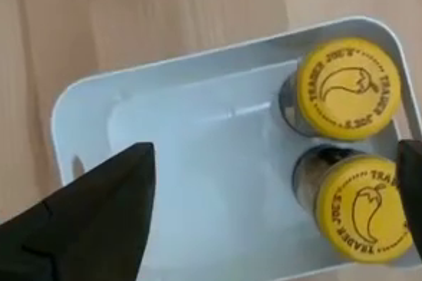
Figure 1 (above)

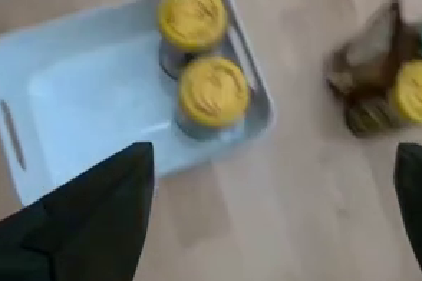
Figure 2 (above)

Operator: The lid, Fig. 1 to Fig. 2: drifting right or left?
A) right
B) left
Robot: B) left
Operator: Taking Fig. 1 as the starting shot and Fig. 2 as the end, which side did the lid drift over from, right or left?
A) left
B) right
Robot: B) right
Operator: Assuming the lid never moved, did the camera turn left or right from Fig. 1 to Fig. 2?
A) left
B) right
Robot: B) right
